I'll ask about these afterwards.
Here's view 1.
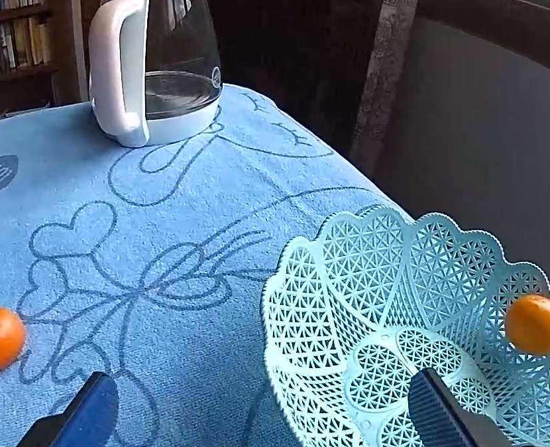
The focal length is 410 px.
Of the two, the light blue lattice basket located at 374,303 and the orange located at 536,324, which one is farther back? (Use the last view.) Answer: light blue lattice basket
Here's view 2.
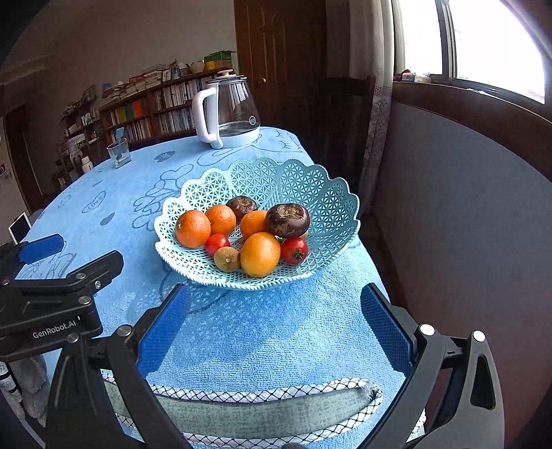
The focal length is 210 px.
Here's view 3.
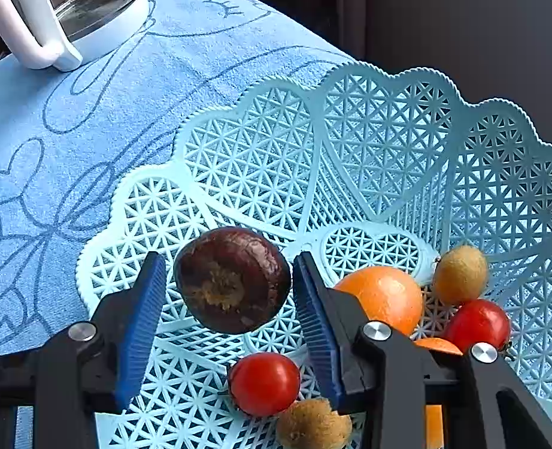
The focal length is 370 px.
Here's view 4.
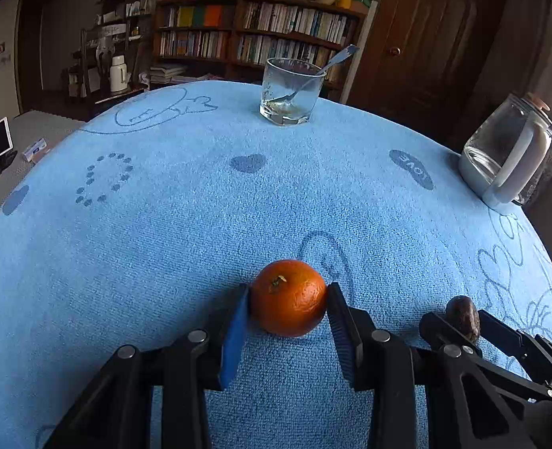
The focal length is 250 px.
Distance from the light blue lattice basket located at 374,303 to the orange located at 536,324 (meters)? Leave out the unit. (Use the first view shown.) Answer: 0.107
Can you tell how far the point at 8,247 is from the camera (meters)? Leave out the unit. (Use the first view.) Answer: 0.273
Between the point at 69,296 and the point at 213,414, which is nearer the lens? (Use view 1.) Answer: point at 213,414
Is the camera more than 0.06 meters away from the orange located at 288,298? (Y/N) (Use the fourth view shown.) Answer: Y
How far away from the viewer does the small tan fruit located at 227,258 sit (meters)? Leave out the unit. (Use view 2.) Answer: 0.197
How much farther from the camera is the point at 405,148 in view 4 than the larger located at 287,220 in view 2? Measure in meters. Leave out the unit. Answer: 0.120
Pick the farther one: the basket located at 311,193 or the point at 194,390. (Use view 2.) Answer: basket located at 311,193
